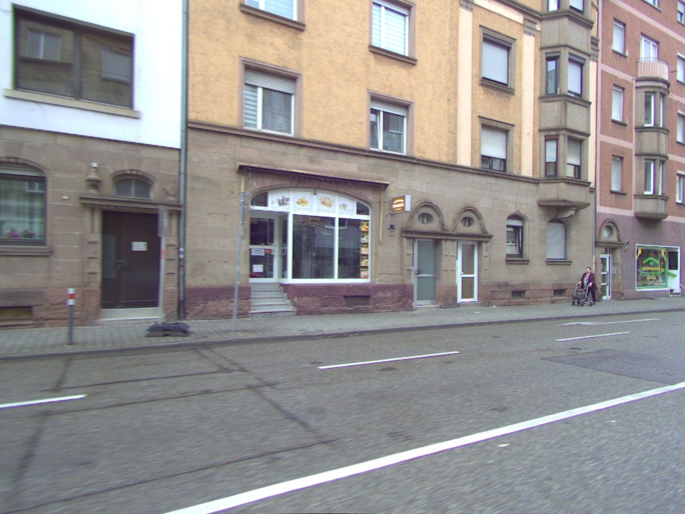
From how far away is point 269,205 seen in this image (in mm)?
11909

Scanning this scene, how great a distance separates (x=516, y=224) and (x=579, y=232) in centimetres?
389

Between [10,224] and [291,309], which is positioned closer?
[10,224]

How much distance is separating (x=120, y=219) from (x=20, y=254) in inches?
84.6

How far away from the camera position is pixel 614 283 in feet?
68.5

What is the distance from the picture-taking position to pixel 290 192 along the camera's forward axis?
12.3 m

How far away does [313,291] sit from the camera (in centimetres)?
1238

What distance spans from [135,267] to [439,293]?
9776 millimetres

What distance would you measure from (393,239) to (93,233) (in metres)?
8.65

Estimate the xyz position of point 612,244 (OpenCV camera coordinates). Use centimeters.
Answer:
(1310, -59, 2096)

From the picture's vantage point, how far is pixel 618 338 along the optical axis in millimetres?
9045

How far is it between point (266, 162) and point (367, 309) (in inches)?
209

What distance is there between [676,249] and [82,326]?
2883 cm

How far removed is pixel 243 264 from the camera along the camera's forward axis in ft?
37.2

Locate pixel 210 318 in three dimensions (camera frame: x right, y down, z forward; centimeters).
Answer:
(-332, 149, 1047)

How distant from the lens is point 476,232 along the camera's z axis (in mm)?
15738

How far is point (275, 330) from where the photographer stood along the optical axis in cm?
935

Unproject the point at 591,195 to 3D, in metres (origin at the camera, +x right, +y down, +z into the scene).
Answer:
(11.54, -2.72, 20.02)

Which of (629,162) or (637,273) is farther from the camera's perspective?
(637,273)

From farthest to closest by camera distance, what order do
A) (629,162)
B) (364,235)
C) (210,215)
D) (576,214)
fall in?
1. (629,162)
2. (576,214)
3. (364,235)
4. (210,215)

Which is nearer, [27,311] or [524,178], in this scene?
[27,311]

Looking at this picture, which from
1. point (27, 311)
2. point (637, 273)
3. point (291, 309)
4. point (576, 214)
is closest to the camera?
point (27, 311)

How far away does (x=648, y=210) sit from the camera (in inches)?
850
